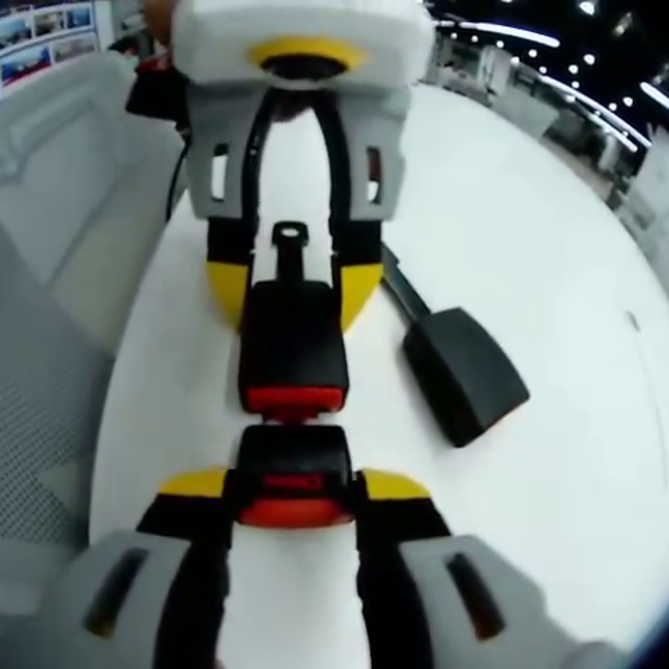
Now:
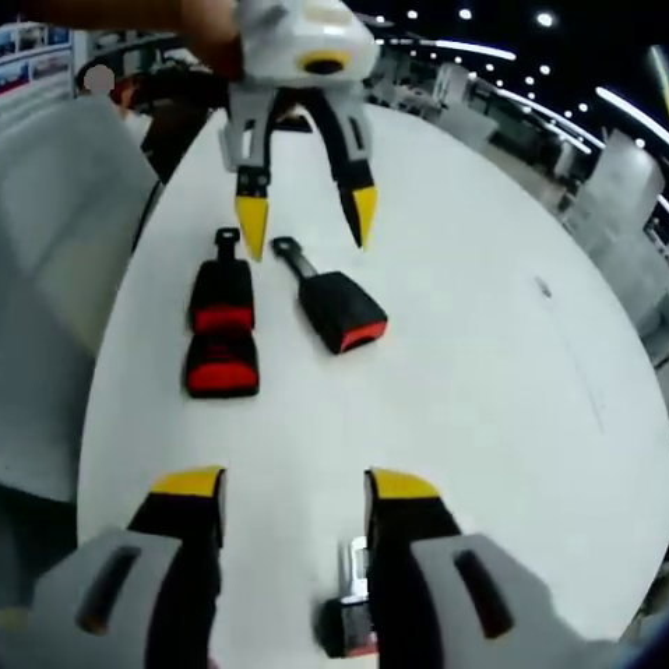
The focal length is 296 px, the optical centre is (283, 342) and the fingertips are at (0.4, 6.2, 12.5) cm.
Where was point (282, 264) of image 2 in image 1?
[381, 293]
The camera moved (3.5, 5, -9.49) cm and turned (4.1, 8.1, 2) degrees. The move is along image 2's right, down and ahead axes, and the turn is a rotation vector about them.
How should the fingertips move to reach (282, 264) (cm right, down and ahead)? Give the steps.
In image 1: (381, 293)
Lens distortion: small
Corrected for the turn = (381, 293) rotated by (-4.1, -8.1, -2) degrees = (334, 313)
Shift in x = 334 − 282 = 52 px
Pixels from centre = 334 − 283 = 51 px
Depth = (focal length × move right − pixels from centre × move ahead) ÷ shift = (296 × 3.5 − 51 × (-9.49)) ÷ 52 = (1036 − (-483.99)) ÷ 52 = 1519.99 ÷ 52 = 29.2 cm
Right of the camera ≈ -0.1 cm
Down from the camera ≈ -7.9 cm
From the fingertips = (right, down, depth) − fingertips = (-0.1, -7.9, 29.2) − (0.4, 6.2, 12.5) = (-0.5, -14.1, 16.7) cm
Is that point where the fingertips would close? no
